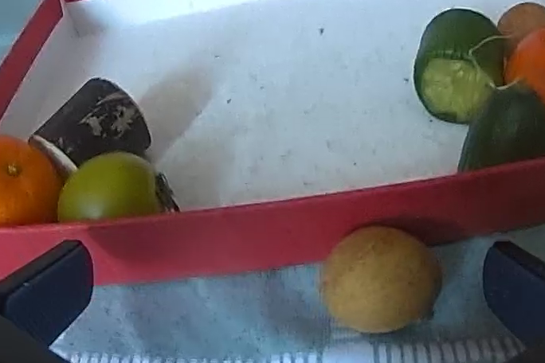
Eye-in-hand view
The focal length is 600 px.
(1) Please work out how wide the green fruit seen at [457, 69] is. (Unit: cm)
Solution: 3.1 cm
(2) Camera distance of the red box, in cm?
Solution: 15.7 cm
